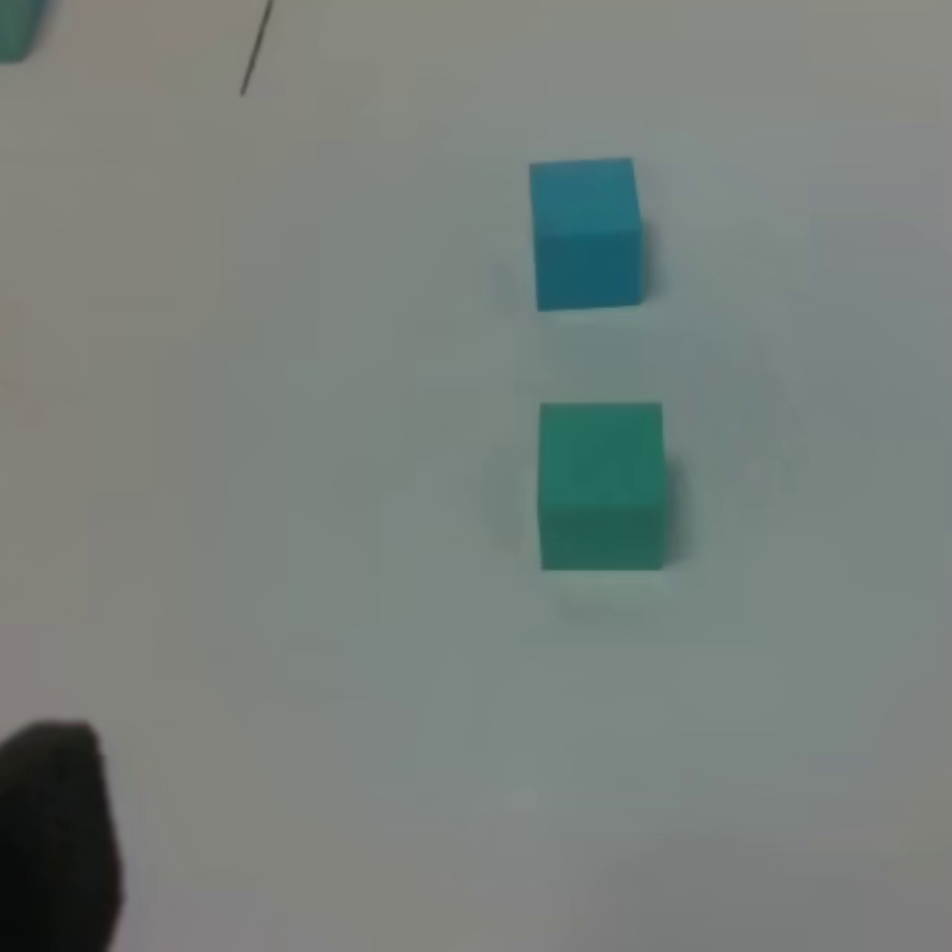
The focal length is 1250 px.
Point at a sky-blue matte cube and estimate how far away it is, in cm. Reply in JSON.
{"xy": [587, 236], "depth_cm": 45.7}
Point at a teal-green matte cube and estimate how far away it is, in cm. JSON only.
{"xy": [604, 487], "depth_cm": 38.9}
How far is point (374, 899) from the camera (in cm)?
34.6
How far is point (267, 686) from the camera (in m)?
0.387
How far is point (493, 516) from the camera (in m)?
0.426
